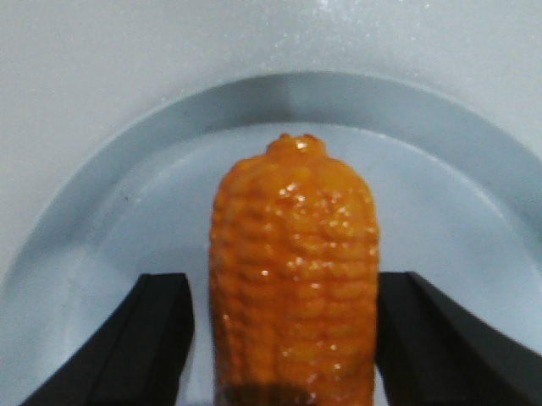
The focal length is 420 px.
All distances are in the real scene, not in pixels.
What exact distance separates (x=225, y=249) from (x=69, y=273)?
0.06m

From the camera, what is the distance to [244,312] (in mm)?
95

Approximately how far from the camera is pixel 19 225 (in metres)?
0.14

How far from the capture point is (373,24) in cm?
13.7

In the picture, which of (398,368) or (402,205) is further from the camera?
(402,205)

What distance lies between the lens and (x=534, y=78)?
137 mm

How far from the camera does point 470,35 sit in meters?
0.14

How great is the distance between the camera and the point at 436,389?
0.242 ft

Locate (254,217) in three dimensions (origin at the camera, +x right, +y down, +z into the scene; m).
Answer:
(-0.003, 0.006, 0.094)

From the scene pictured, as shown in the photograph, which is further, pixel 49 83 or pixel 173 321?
pixel 49 83

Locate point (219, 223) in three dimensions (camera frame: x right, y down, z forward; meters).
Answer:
(-0.012, 0.007, 0.101)

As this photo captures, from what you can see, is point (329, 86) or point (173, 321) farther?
point (329, 86)

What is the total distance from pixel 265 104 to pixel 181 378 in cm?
9.2

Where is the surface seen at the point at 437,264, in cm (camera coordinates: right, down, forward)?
(5.5, 2.3, 13.6)

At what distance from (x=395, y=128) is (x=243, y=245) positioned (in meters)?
0.07

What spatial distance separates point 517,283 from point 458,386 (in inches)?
3.04

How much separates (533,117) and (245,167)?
100mm

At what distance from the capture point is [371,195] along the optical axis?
0.437 ft

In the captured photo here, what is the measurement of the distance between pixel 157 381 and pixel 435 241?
9.5cm

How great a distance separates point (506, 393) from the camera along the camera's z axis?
6.5 cm

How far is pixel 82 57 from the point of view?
13.8 cm
